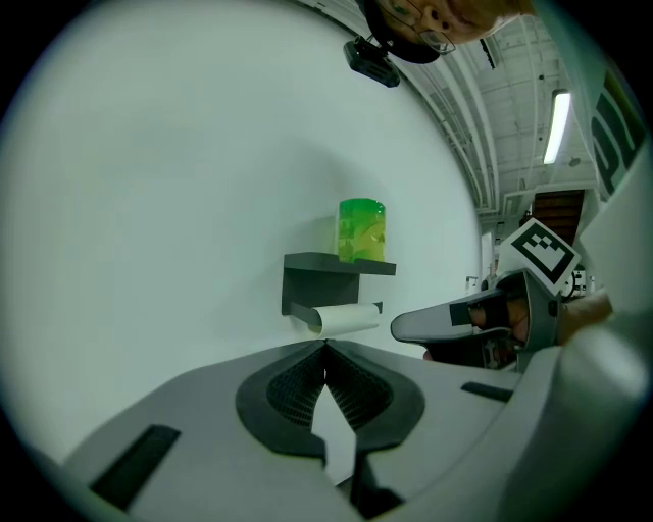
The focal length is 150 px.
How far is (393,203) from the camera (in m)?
0.405

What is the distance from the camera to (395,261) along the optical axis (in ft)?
1.333

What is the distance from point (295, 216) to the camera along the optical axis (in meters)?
0.247

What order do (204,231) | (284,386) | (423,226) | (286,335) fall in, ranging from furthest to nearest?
(423,226) → (286,335) → (204,231) → (284,386)

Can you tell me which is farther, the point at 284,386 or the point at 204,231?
the point at 204,231

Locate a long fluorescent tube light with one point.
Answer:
(557, 127)

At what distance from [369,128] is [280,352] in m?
0.546

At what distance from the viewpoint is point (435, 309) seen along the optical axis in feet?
0.345

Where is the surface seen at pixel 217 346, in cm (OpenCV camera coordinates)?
(-15.5, 12.1, 18.0)

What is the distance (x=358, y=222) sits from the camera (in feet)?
0.730

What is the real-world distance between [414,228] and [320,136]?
0.404m

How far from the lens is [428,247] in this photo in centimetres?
54.6

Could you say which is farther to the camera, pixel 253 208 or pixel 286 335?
pixel 286 335

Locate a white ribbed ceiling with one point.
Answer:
[511, 97]

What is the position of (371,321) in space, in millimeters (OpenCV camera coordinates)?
(67, 87, 211)

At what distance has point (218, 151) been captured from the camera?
0.566 feet

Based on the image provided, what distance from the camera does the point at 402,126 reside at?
0.485 metres

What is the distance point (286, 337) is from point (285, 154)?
1.032 feet

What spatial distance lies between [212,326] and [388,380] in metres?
0.225
